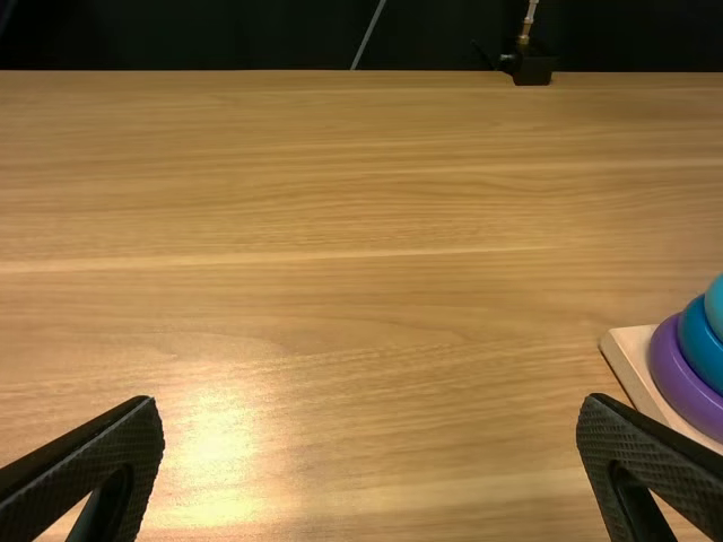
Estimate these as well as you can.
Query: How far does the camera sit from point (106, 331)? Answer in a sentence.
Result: The scene depth at point (106, 331) is 257 mm.
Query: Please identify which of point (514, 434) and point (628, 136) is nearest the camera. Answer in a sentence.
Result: Between point (514, 434) and point (628, 136), the one that comes first in depth is point (514, 434).
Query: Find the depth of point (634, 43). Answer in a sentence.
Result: The distance from the camera to point (634, 43) is 596 mm.
